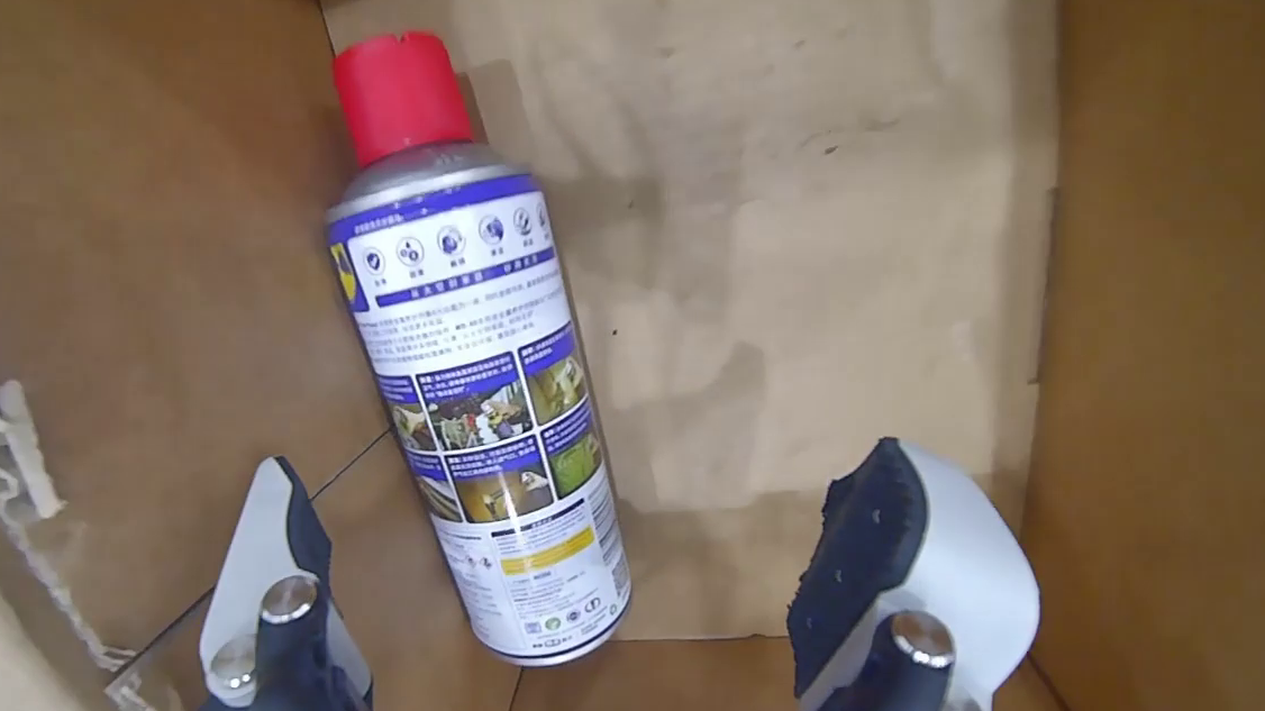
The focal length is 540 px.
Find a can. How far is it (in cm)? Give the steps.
Pixel: (483, 398)
Edge pixels: (371, 39), (586, 655)
Apparent size = √((586 − 371)² + (655 − 39)²) = 652 px
Actual size ≈ 19.6 cm
Distance = focal length × actual size / apparent size = 540 × 19.6 / 652 = 16.2 cm
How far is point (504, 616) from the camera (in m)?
0.18
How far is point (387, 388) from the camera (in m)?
0.16
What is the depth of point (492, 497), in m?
0.16
